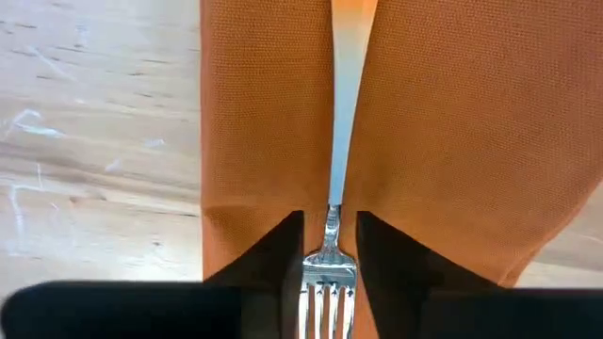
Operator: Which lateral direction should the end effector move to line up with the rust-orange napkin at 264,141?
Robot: Left
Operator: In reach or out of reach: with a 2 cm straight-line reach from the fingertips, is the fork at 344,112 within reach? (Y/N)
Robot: N
